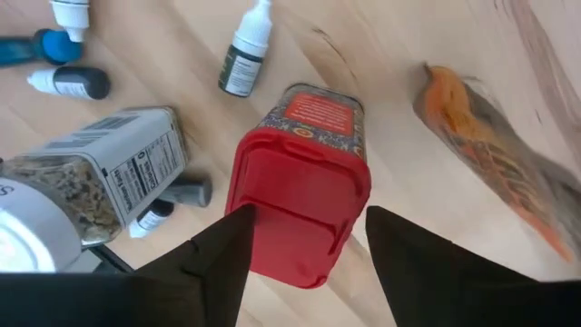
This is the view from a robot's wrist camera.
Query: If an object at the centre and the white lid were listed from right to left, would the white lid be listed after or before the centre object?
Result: After.
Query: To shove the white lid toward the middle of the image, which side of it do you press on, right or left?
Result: Left.
